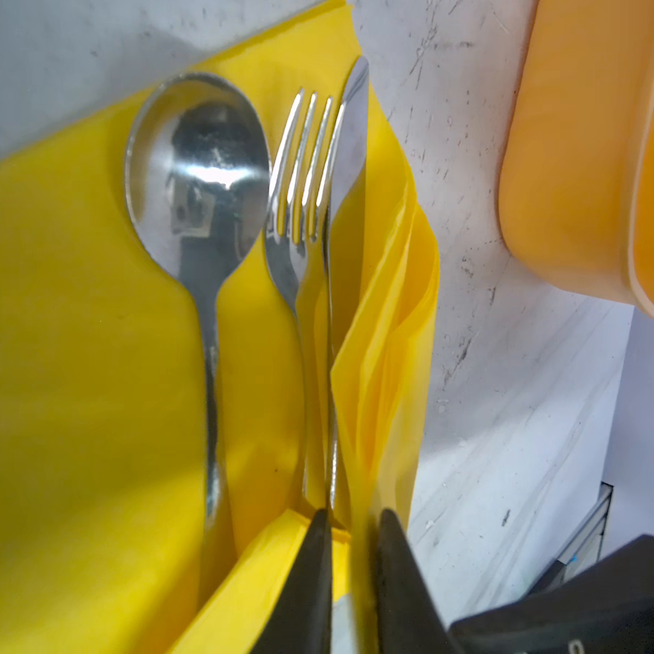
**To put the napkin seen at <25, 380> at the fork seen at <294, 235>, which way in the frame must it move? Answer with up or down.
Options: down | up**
up

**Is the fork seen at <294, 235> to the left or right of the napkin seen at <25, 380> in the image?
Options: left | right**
right

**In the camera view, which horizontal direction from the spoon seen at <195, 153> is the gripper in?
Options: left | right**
right

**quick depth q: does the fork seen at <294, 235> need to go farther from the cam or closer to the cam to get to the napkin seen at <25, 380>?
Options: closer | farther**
closer

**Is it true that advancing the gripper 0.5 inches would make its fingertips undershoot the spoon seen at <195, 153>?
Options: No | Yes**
Yes

